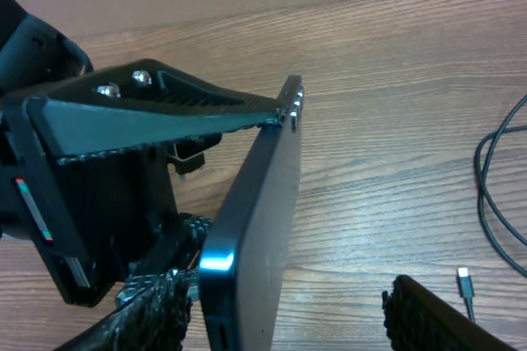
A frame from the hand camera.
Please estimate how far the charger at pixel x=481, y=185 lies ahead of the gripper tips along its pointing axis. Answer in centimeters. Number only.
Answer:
23.0
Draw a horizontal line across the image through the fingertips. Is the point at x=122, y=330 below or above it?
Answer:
Below
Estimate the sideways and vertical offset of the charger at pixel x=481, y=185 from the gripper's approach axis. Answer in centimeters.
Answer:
right 20.0, then down 8.0
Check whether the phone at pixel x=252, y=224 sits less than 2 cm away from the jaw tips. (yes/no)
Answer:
No
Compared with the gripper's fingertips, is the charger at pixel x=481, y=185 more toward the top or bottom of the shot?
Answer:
Top
